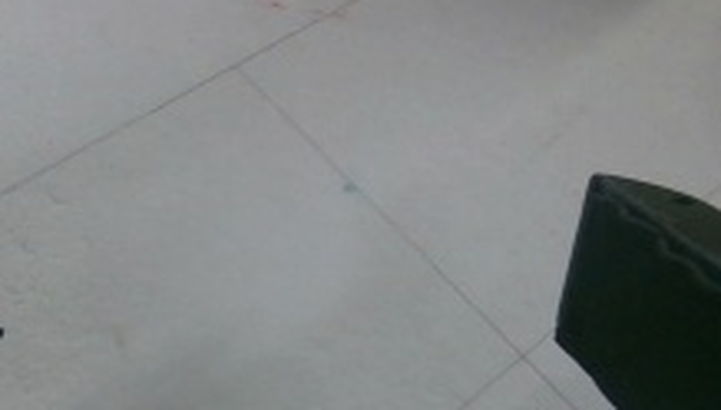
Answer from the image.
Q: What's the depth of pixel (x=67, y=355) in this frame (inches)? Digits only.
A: 5.0
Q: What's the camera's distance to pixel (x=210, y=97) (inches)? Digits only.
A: 6.6
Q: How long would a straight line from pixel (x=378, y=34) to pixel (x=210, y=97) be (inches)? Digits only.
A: 1.9
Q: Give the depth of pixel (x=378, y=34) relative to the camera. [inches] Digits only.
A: 7.4
